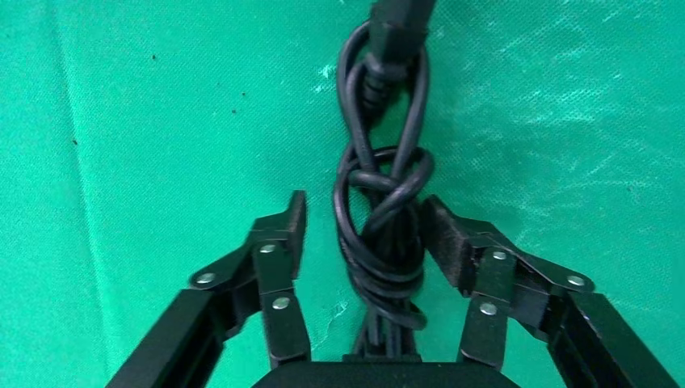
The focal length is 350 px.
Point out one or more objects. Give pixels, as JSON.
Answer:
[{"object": "power cord", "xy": [383, 210]}]

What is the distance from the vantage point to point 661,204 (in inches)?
6.03

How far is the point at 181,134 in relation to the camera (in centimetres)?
18.2

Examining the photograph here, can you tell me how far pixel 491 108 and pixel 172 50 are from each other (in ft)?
0.50

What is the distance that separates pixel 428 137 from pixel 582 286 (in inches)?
3.39

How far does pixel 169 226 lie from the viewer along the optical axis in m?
0.20

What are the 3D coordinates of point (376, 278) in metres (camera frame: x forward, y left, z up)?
(0.154, -0.014, -0.035)

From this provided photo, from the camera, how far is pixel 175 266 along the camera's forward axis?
207mm

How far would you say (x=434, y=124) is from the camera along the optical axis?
0.526 ft

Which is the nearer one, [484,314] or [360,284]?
[484,314]

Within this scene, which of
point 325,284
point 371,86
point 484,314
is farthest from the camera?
point 325,284

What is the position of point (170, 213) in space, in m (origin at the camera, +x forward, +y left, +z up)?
(0.197, 0.097, -0.009)

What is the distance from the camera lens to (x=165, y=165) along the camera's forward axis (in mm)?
189

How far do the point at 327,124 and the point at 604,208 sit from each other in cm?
13.2

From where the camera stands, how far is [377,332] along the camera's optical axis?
0.547ft

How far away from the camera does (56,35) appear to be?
17.8 centimetres

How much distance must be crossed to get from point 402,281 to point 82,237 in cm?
19.5

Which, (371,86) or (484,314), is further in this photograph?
(371,86)
